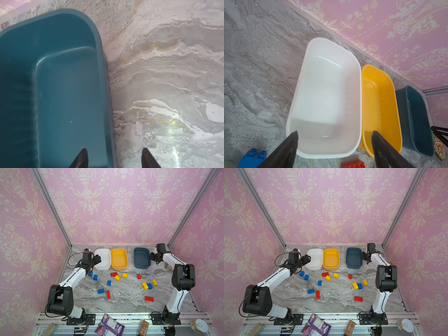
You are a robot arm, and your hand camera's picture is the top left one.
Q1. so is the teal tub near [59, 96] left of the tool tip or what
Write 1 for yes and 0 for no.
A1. 1

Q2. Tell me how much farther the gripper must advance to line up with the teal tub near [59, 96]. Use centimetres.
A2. 10.4 cm in the pointing direction.

